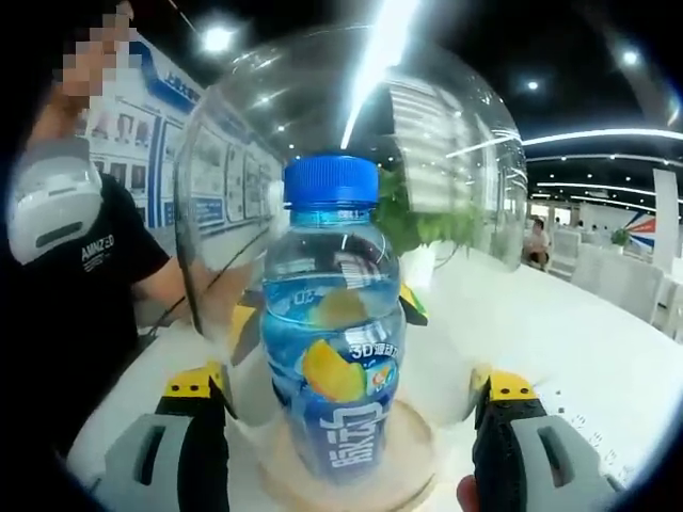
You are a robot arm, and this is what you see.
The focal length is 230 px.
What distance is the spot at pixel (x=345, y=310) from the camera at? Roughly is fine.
8 centimeters
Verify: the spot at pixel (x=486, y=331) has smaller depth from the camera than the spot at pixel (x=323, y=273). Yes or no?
No
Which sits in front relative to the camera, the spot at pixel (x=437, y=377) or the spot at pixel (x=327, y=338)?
The spot at pixel (x=327, y=338)
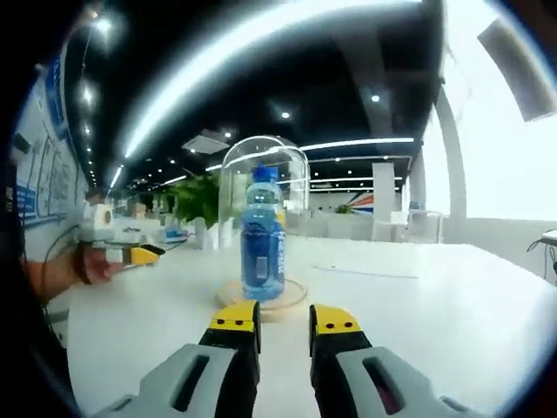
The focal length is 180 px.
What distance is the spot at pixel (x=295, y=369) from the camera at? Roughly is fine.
13 centimeters
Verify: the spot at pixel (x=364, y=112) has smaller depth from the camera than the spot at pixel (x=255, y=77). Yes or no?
No
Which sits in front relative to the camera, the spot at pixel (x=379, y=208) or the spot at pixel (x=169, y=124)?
The spot at pixel (x=169, y=124)
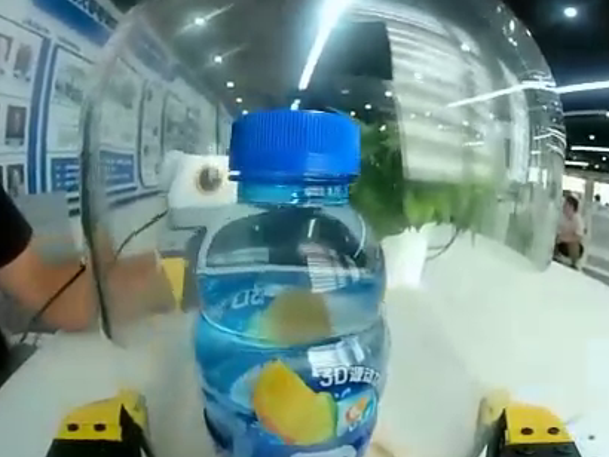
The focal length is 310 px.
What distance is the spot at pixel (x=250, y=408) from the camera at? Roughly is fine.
8 centimeters
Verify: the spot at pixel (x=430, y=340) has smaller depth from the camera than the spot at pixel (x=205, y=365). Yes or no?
No
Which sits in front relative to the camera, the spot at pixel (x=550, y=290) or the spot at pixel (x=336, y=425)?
The spot at pixel (x=336, y=425)
